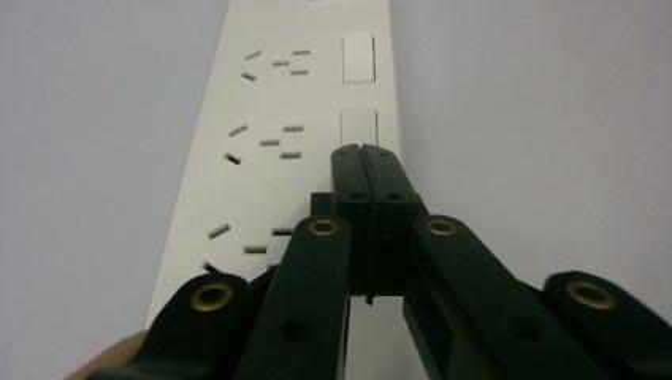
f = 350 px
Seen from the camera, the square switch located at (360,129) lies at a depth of 138 mm.
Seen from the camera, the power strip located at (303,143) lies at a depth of 140 mm.
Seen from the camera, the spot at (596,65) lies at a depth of 170 mm.
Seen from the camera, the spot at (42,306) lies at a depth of 144 mm.
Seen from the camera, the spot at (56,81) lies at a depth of 216 mm.
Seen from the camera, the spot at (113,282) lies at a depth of 146 mm.
